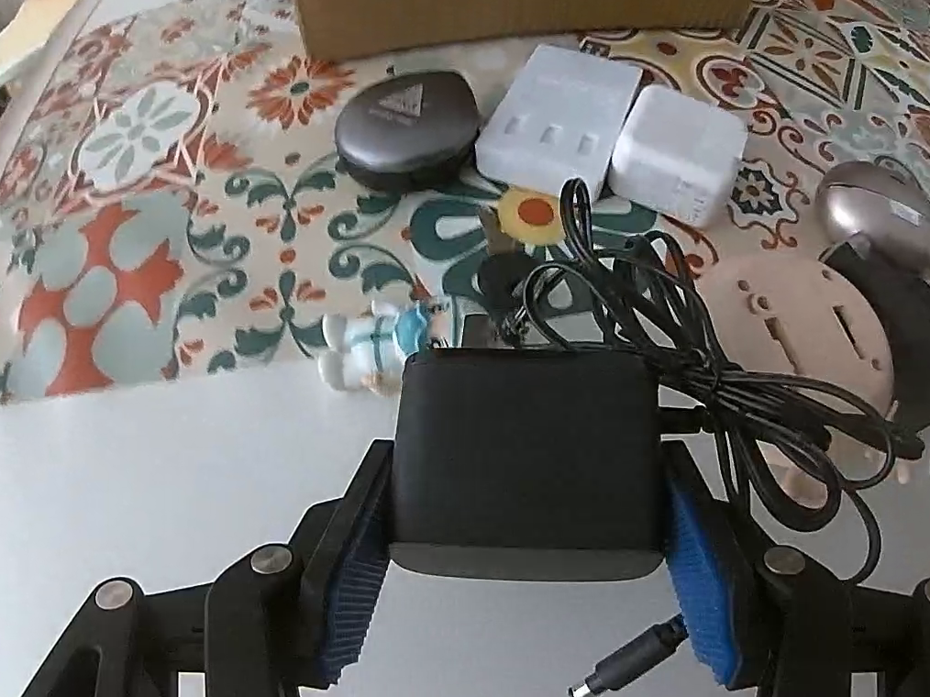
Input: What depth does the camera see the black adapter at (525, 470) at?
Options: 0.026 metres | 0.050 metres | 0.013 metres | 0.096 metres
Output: 0.096 metres
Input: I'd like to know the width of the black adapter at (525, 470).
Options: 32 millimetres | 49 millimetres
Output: 49 millimetres
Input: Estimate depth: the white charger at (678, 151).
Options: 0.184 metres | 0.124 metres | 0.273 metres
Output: 0.184 metres
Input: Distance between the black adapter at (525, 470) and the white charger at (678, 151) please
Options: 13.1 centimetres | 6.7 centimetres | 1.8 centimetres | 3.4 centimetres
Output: 13.1 centimetres
